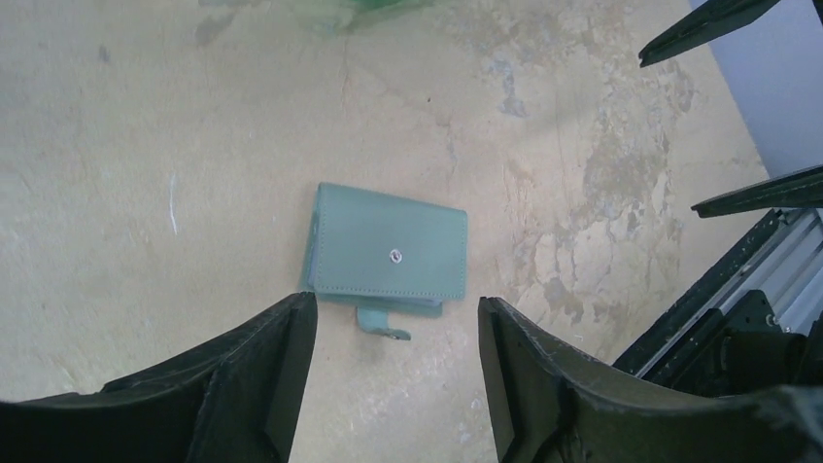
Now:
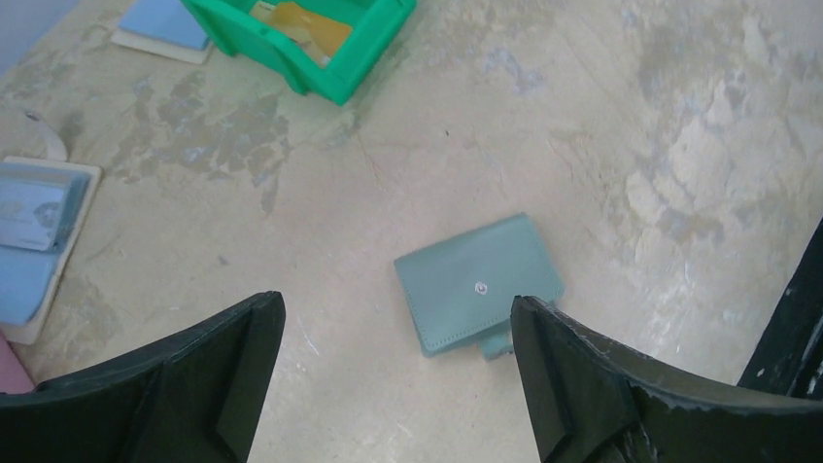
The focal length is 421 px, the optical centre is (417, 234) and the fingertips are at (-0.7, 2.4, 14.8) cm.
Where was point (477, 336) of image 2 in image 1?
[365, 300]
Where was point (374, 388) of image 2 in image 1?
[224, 300]
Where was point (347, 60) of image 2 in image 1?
out of view
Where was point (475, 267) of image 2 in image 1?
[400, 233]
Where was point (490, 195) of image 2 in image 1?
[436, 180]
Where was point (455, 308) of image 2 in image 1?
[362, 262]
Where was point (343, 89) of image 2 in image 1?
out of view
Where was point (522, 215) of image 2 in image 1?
[462, 212]
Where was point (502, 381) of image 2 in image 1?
[360, 355]
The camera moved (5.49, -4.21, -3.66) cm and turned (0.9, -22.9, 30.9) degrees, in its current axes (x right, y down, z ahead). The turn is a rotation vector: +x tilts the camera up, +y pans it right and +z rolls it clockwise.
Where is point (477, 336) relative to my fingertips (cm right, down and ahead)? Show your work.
In image 1: (365, 300)
Lens distortion: small
With the camera's turn undone = (365, 300) rotated by (-0.9, 22.9, -30.9) degrees = (575, 282)
Parallax in x = 575 - 477 = 98 px
Pixels from centre = 575 - 417 = 158 px
Depth = (focal length * move right - pixels from centre * move ahead) / parallax = (421 * 5.49 - 158 * (-3.66)) / 98 = (2311.29 - (-578.28)) / 98 = 2889.57 / 98 = 29.5 cm
Right of the camera = (x - centre x) * depth / focal length = (477 - 417) * 29.5 / 421 = 4.2 cm
Down from the camera = (y - centre y) * depth / focal length = (336 - 234) * 29.5 / 421 = 7.1 cm
From the fingertips = (right, down, depth) - fingertips = (4.2, 7.1, 29.5) - (-0.7, 2.4, 14.8) = (4.9, 4.7, 14.7) cm
Between the fingers? no
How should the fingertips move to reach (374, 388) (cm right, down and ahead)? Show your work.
In image 1: (224, 300)
Lens distortion: small
With the camera's turn undone = (224, 300) rotated by (-0.9, 22.9, -30.9) degrees = (454, 342)
Parallax in x = 454 - 374 = 80 px
Pixels from centre = 454 - 417 = 37 px
Depth = (focal length * move right - pixels from centre * move ahead) / parallax = (421 * 5.49 - 37 * (-3.66)) / 80 = (2311.29 - (-135.42)) / 80 = 2446.71 / 80 = 30.6 cm
Right of the camera = (x - centre x) * depth / focal length = (374 - 417) * 30.6 / 421 = -3.1 cm
Down from the camera = (y - centre y) * depth / focal length = (388 - 234) * 30.6 / 421 = 11.2 cm
From the fingertips = (right, down, depth) - fingertips = (-3.1, 11.2, 30.6) - (-0.7, 2.4, 14.8) = (-2.4, 8.8, 15.8) cm
Between the fingers? no
